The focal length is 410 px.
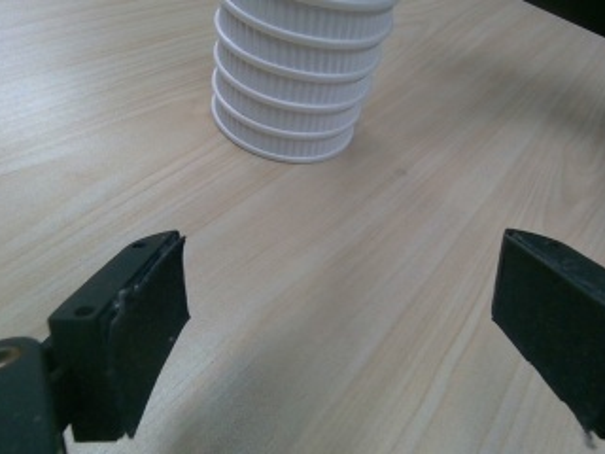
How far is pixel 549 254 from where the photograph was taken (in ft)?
0.272

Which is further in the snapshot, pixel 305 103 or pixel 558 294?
pixel 305 103

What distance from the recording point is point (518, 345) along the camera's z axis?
0.090 meters

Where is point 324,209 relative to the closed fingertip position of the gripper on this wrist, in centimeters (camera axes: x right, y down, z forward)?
(0.1, -1.6, 7.6)

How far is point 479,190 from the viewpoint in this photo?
0.731 ft

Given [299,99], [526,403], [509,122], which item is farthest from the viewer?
[509,122]

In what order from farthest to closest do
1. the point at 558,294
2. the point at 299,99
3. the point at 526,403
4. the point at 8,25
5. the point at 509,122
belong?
the point at 509,122 > the point at 8,25 > the point at 299,99 > the point at 526,403 > the point at 558,294

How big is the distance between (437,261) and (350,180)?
58 mm

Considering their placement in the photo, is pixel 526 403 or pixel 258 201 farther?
pixel 258 201

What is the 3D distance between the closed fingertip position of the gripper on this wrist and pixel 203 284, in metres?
0.062

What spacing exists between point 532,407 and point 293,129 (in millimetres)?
147

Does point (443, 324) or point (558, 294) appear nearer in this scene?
point (558, 294)

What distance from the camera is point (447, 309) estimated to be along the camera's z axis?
0.549ft

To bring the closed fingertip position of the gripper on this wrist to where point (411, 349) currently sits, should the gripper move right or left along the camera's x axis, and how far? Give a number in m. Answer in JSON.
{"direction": "right", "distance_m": 0.031}

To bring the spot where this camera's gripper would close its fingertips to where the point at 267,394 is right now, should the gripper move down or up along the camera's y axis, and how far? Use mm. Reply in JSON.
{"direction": "down", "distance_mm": 46}

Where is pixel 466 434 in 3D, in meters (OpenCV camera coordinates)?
(0.054, 0.069, 0.136)

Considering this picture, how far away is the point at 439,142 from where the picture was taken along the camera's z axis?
9.62 inches

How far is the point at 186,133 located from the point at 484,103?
20.9 cm

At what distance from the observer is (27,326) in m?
0.129

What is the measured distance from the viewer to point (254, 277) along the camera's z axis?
0.159 m

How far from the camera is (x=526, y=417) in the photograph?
0.473ft

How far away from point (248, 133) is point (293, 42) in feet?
0.168

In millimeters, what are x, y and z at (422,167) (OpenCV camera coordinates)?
(66, -33, 225)

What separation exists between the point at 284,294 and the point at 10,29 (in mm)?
222

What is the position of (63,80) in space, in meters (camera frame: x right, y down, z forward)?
(-0.123, -0.076, 0.209)

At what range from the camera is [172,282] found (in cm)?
8.5

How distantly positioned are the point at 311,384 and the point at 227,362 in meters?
0.029
